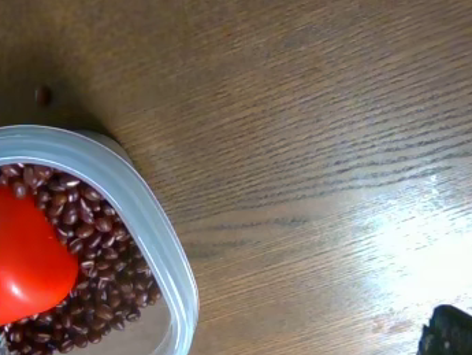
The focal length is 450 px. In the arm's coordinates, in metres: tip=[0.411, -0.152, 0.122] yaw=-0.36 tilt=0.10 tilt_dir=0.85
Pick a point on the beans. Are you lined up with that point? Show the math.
Beans: at (90, 263)
Spot straight below the gripper: (208, 146)
Gap right in the image ~ -0.050 m
Gap up in the image ~ -0.040 m
Image right, in the arm's axes = (cos(yaw), sin(yaw)) = (cos(-0.36), sin(-0.36)) = (0.936, -0.352)
Image up, in the arm's axes = (-sin(yaw), cos(yaw)) = (0.352, 0.936)
Move = gap right * image right + gap up * image up = -0.050 * (0.936, -0.352) + (-0.040) * (0.352, 0.936) = (-0.061, -0.020) m
Target = tip + move = (0.411, -0.152) + (-0.061, -0.020) = (0.350, -0.172) m
Length of the move = sqrt((-0.061)**2 + (-0.020)**2) = 0.064 m
Lined up (within 0.02 m)? 0.064 >= 0.02, so no
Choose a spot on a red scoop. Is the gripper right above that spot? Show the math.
Red scoop: at (0, 255)
Spot straight below the gripper: (208, 146)
Gap right in the image ~ -0.079 m
Gap up in the image ~ -0.025 m
Image right, in the arm's axes = (cos(yaw), sin(yaw)) = (cos(-0.36), sin(-0.36)) = (0.936, -0.352)
Image up, in the arm's axes = (-sin(yaw), cos(yaw)) = (0.352, 0.936)
Move = gap right * image right + gap up * image up = -0.079 * (0.936, -0.352) + (-0.025) * (0.352, 0.936) = (-0.083, 0.004) m
Target = tip + move = (0.411, -0.152) + (-0.083, 0.004) = (0.328, -0.148) m
Length of the move = sqrt((-0.083)**2 + 0.004**2) = 0.083 m
Lined up (within 0.02 m)? 0.083 >= 0.02, so no
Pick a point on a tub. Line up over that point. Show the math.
Tub: at (170, 256)
Spot straight below the gripper: (208, 146)
Gap right in the image ~ -0.014 m
Gap up in the image ~ -0.019 m
Image right, in the arm's axes = (cos(yaw), sin(yaw)) = (cos(-0.36), sin(-0.36)) = (0.936, -0.352)
Image up, in the arm's axes = (-sin(yaw), cos(yaw)) = (0.352, 0.936)
Move = gap right * image right + gap up * image up = -0.014 * (0.936, -0.352) + (-0.019) * (0.352, 0.936) = (-0.020, -0.013) m
Target = tip + move = (0.411, -0.152) + (-0.020, -0.013) = (0.391, -0.165) m
Length of the move = sqrt((-0.020)**2 + (-0.013)**2) = 0.024 m
Lined up to begin with (within 0.02 m)? 0.024 >= 0.02, so no
